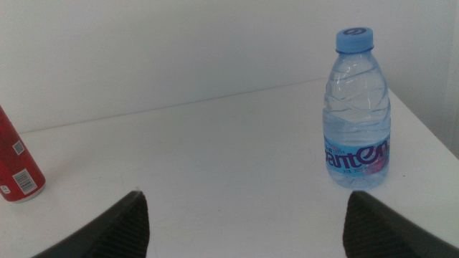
The bottle located at (356, 114): how far in front of the fingers, along the direction the hand points in inches? Just the number.
=> 7.5
In the approach direction, what's the distance between the fingertips and the red can located at (23, 180) in inches? Just the number.
=> 11.6
How far left or right should I steer the arm to line up with the bottle located at (356, 114) in inches? Just the number. Count right as positive.
=> +4.4
